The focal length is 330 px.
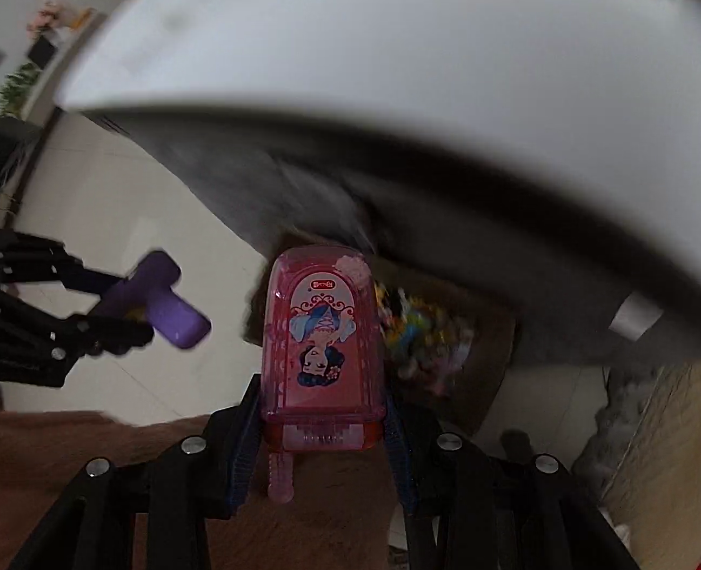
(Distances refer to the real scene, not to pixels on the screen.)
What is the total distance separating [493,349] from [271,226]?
0.427m

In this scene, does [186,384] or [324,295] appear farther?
[186,384]

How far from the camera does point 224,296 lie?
38.10 inches

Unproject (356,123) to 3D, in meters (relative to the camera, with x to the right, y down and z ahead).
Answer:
(0.004, -0.079, 0.148)

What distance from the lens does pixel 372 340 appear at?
109 millimetres

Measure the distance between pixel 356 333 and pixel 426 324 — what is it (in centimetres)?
61.6

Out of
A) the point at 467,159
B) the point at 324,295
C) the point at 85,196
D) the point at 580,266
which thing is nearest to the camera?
the point at 324,295

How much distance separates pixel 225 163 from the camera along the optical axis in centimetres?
30.5

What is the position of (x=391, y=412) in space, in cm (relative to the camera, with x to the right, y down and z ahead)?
(1.3, 3.7, 9.3)

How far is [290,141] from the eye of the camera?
204mm

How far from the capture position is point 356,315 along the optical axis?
0.112 meters

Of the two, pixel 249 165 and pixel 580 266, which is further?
pixel 249 165

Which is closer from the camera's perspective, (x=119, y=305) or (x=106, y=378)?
(x=119, y=305)

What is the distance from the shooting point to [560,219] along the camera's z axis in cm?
15.1

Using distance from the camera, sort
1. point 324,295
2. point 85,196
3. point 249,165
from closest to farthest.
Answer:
point 324,295 < point 249,165 < point 85,196

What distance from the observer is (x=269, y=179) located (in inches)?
12.34

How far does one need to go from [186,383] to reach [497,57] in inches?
43.72

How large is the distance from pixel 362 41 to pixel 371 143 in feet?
0.195

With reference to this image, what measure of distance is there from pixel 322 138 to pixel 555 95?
0.133m

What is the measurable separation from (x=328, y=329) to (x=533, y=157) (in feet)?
0.359

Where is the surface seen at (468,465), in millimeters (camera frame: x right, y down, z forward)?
(28, 41, 66)

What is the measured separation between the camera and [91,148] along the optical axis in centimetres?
127.3

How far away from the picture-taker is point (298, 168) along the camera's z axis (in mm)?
252
